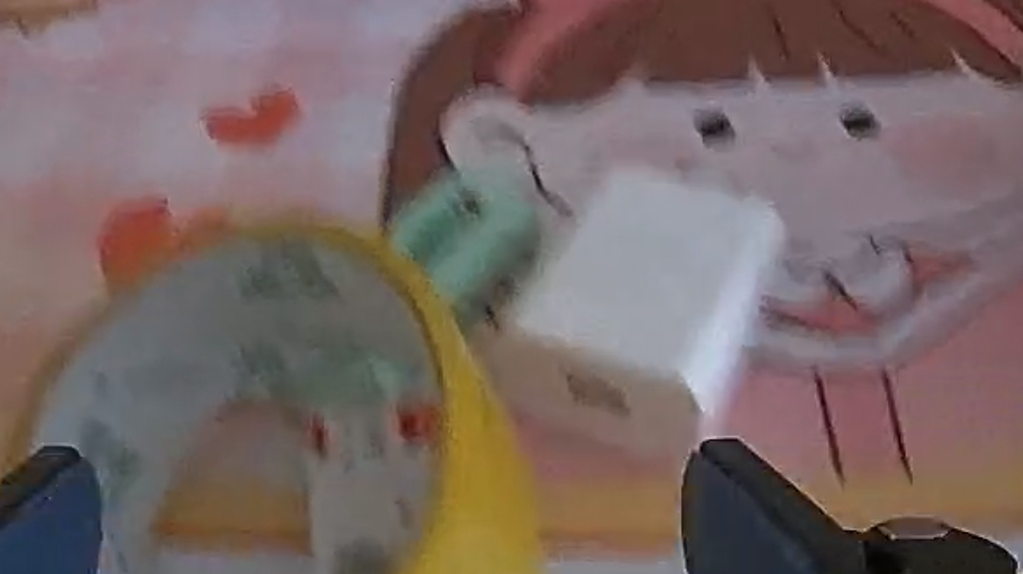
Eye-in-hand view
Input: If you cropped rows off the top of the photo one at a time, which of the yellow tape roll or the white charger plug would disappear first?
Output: the white charger plug
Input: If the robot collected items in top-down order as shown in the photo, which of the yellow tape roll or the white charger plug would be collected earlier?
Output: the white charger plug
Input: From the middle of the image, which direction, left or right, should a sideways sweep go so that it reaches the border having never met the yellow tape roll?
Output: right
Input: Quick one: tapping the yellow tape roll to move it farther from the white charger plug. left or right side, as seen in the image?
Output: right
